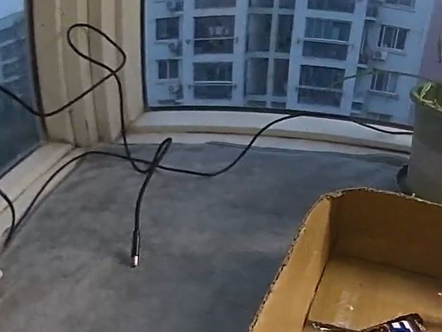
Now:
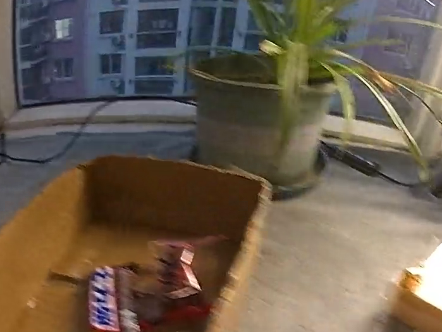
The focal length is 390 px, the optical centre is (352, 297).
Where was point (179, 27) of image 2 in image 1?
[351, 41]
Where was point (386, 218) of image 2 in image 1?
out of view
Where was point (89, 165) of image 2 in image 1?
[338, 196]
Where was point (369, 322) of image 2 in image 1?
out of view
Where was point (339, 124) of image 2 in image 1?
out of view
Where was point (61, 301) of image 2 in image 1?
out of view
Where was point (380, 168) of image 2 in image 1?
out of view
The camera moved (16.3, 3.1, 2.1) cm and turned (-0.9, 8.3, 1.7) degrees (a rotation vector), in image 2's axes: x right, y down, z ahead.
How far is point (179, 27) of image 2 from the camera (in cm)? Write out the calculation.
In image 1: (351, 41)
Lens distortion: too large to triangulate
Depth by eye ≈ 39.7 cm
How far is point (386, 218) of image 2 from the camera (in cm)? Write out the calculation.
In image 1: out of view, so can't triangulate
Depth by eye ≈ 39.0 cm
